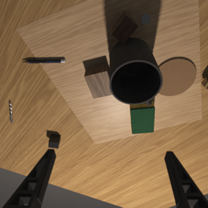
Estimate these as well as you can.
Input: From this vantage point, how far off is the sponge @ (142, 118)?
A: 25.1 inches
B: 17.1 inches
Output: B
Input: For the log: distance between the mug @ (134, 75) and the coin @ (145, 19)?
A: 7.0 inches
B: 4.5 inches
Output: B
Input: Camera-wise, the coin @ (145, 19) or the coaster @ (177, 76), which is closer?
A: the coin
B: the coaster
Output: A
Input: What depth would a depth sensor at the camera report for the block @ (98, 81)?
A: 6.7 inches
B: 14.5 inches
Output: B
Input: Is the mug @ (134, 75) or the spot at (1, 183) the nearer one?
A: the mug @ (134, 75)
B: the spot at (1, 183)
Output: A
Input: the pen @ (45, 61) or the spot at (50, 90) nearer to camera
A: the spot at (50, 90)
B: the pen @ (45, 61)
Output: B
Input: How far is the coaster @ (177, 76) to the sponge @ (142, 118)?
A: 5.2 inches
B: 7.5 inches
Output: A
Input: I need to know if the spot at (57, 190) is closer than 200 inches to the camera.
A: No
B: Yes
Output: B
